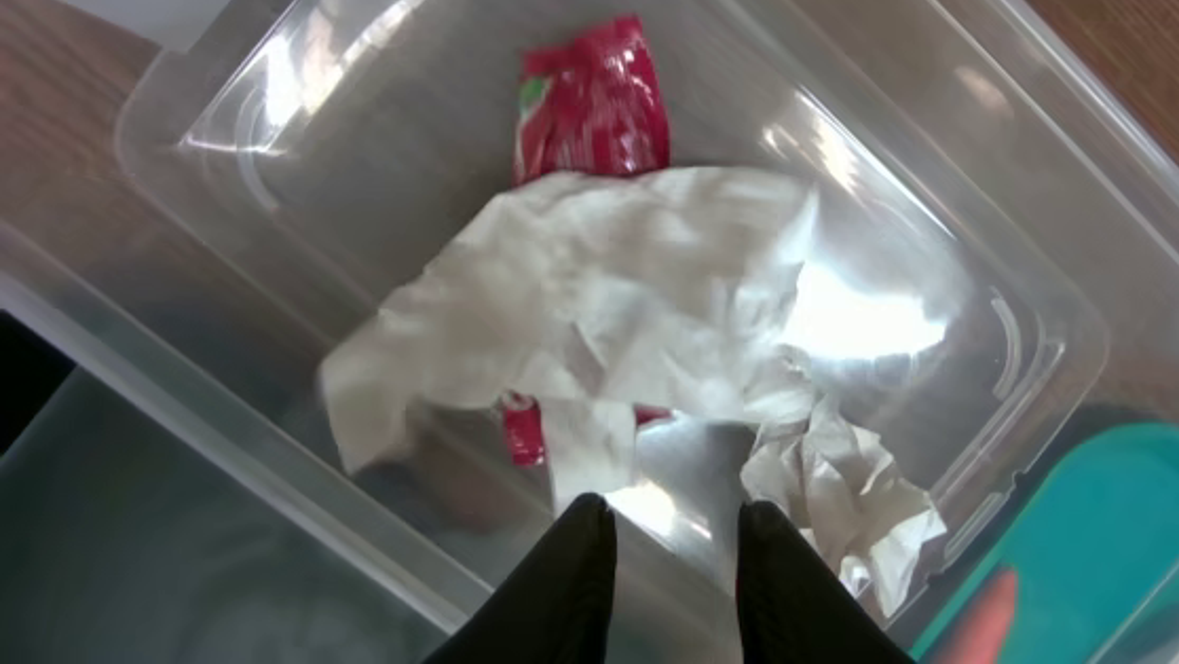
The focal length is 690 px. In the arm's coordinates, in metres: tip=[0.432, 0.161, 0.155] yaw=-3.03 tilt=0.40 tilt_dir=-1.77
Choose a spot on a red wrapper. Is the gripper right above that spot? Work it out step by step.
Red wrapper: pixel (592, 104)
Going straight down, the gripper lands at: (629, 374)
Gap right in the image ≈ -0.010 m
Gap up in the image ≈ 0.079 m
Image right, in the arm's axes = (cos(yaw), sin(yaw)) = (cos(-3.03), sin(-3.03)) = (-0.994, -0.111)
Image up, in the arm's axes = (-sin(yaw), cos(yaw)) = (0.111, -0.994)
Move = gap right * image right + gap up * image up = -0.010 * (-0.994, -0.111) + 0.079 * (0.111, -0.994) = (0.019, -0.077) m
Goal = tip + move = (0.432, 0.161) + (0.019, -0.077) = (0.451, 0.084) m
Length of the move = sqrt(0.019^2 + (-0.077)^2) = 0.079 m
Lined up (within 0.02 m)? 0.079 >= 0.02, so no
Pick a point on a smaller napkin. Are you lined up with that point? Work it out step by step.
Smaller napkin: pixel (848, 485)
Going straight down, the gripper lands at: (629, 374)
Gap right in the image ≈ 0.069 m
Gap up in the image ≈ -0.038 m
Image right, in the arm's axes = (cos(yaw), sin(yaw)) = (cos(-3.03), sin(-3.03)) = (-0.994, -0.111)
Image up, in the arm's axes = (-sin(yaw), cos(yaw)) = (0.111, -0.994)
Move = gap right * image right + gap up * image up = 0.069 * (-0.994, -0.111) + (-0.038) * (0.111, -0.994) = (-0.073, 0.030) m
Goal = tip + move = (0.432, 0.161) + (-0.073, 0.030) = (0.359, 0.191) m
Length of the move = sqrt((-0.073)^2 + 0.030^2) = 0.079 m
Lined up (within 0.02 m)? 0.079 >= 0.02, so no
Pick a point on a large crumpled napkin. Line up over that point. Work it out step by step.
Large crumpled napkin: pixel (613, 305)
Going straight down, the gripper lands at: (629, 374)
Gap right in the image ≈ -0.005 m
Gap up in the image ≈ 0.020 m
Image right, in the arm's axes = (cos(yaw), sin(yaw)) = (cos(-3.03), sin(-3.03)) = (-0.994, -0.111)
Image up, in the arm's axes = (-sin(yaw), cos(yaw)) = (0.111, -0.994)
Move = gap right * image right + gap up * image up = -0.005 * (-0.994, -0.111) + 0.020 * (0.111, -0.994) = (0.007, -0.019) m
Goal = tip + move = (0.432, 0.161) + (0.007, -0.019) = (0.439, 0.142) m
Length of the move = sqrt(0.007^2 + (-0.019)^2) = 0.02025 m
Lined up before the move (within 0.02 m)? 0.02025 >= 0.02, so no
